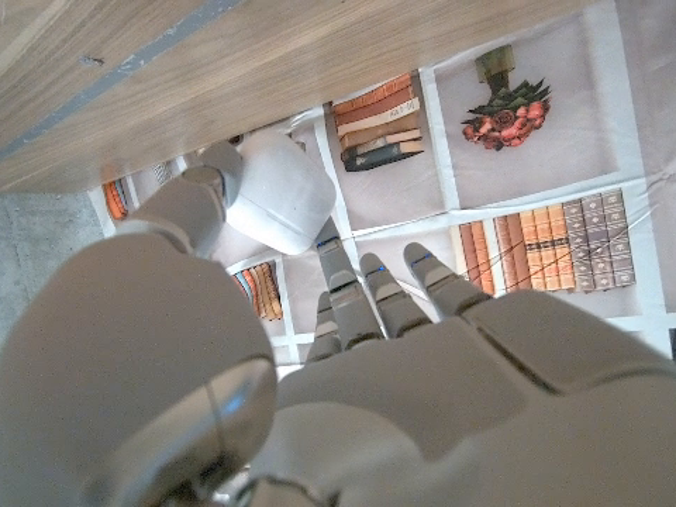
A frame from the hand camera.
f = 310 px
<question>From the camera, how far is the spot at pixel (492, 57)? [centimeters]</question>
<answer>The estimated depth of the spot at pixel (492, 57) from the camera is 41.7 cm.</answer>
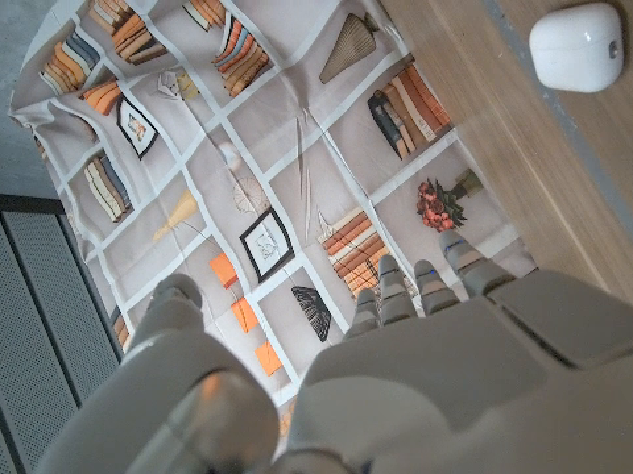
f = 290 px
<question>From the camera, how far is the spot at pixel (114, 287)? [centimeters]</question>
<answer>The estimated depth of the spot at pixel (114, 287) from the camera is 76.1 cm.</answer>
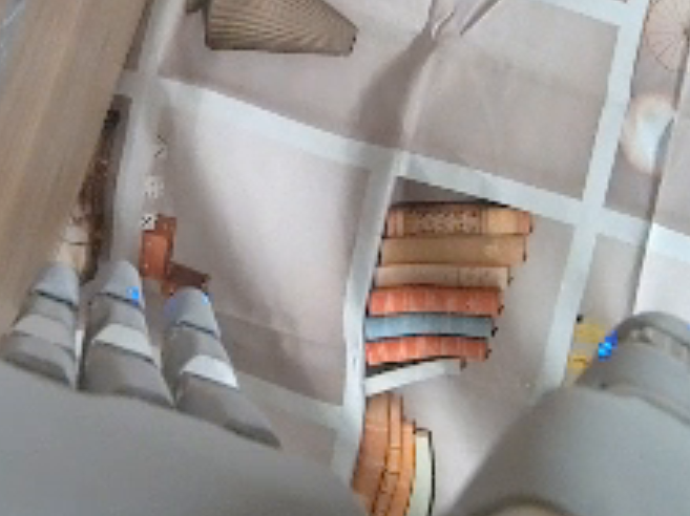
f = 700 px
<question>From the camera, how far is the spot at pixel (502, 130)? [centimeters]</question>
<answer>The estimated depth of the spot at pixel (502, 130) from the camera is 56.7 cm.</answer>
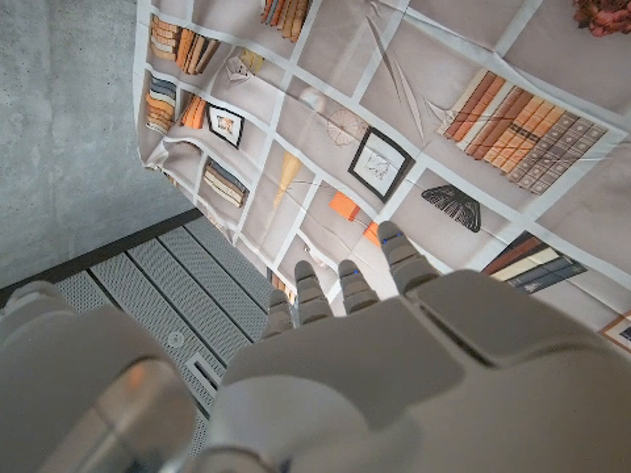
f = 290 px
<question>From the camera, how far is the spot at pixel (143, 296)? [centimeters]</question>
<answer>The estimated depth of the spot at pixel (143, 296) from the camera is 131.4 cm.</answer>
